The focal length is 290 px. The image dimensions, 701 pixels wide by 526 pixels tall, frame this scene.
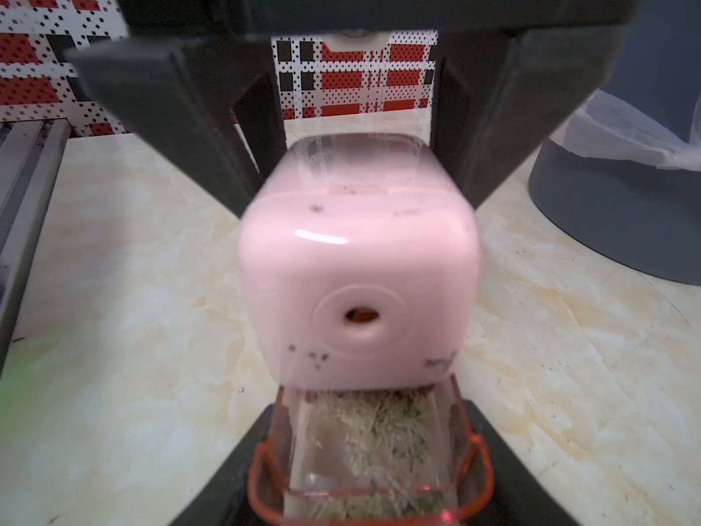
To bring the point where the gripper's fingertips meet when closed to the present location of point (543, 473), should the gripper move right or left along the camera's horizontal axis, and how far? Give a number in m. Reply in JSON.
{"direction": "right", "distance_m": 0.078}

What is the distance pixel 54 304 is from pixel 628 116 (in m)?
0.366

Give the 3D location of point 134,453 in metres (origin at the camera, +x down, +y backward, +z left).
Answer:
(0.071, -0.125, 0.086)

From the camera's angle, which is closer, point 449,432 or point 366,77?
point 449,432

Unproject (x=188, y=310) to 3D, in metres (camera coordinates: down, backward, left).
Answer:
(0.025, -0.174, 0.091)

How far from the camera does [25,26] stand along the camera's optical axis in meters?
0.287

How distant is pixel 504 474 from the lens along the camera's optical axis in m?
0.064

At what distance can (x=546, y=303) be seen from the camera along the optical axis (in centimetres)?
19.3

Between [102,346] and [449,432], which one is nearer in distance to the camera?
[449,432]

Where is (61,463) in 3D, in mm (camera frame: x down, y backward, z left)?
(72, -121, 111)

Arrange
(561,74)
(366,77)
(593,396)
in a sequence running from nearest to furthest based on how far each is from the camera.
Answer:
(561,74)
(593,396)
(366,77)

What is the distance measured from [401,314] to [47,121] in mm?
453

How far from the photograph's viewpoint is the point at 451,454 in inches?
3.79

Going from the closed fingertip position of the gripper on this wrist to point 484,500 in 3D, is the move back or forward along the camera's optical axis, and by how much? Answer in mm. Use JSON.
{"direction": "back", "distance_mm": 27}

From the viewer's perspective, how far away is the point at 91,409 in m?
0.135

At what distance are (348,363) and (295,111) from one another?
44.7cm

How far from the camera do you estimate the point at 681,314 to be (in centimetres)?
19.4

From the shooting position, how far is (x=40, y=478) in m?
0.118

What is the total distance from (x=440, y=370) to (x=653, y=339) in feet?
0.667

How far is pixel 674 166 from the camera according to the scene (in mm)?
171

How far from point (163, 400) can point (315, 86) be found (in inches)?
16.70

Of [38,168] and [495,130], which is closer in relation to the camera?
[495,130]

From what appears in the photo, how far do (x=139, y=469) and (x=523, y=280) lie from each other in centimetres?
23.4

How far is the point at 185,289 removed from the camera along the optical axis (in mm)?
185

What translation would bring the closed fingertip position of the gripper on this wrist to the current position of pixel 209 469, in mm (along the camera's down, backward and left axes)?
(27, -26, 62)

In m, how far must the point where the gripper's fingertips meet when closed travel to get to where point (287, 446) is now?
0.028

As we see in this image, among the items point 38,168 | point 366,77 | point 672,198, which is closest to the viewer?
point 672,198
